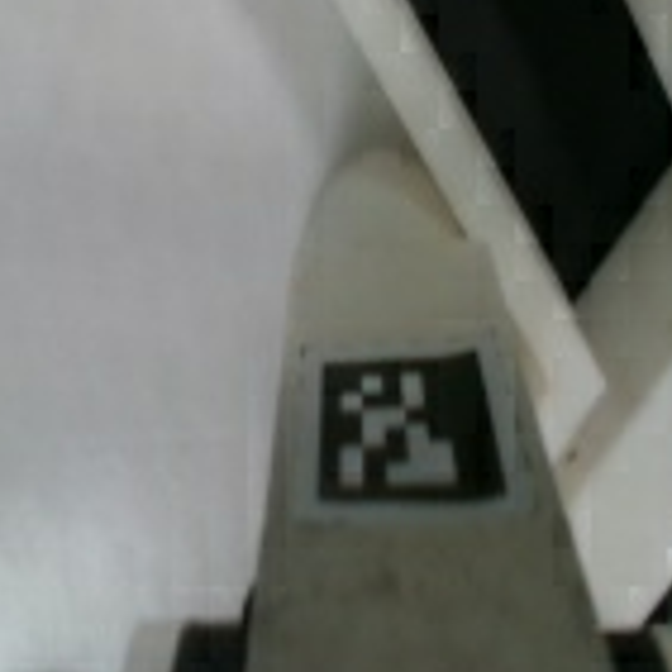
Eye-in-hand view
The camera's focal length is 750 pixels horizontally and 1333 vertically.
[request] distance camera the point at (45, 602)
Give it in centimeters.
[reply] 16.1
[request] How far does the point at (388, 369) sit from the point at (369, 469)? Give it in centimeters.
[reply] 1.2
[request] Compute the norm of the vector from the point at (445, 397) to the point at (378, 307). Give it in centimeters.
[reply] 1.5
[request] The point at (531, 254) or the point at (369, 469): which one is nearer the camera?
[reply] point at (369, 469)
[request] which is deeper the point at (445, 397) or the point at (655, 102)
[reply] point at (655, 102)
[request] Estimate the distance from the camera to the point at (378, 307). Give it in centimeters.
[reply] 9.5
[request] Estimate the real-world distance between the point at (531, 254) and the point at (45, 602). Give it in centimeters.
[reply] 10.8
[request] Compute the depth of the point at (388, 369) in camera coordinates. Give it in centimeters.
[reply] 8.7
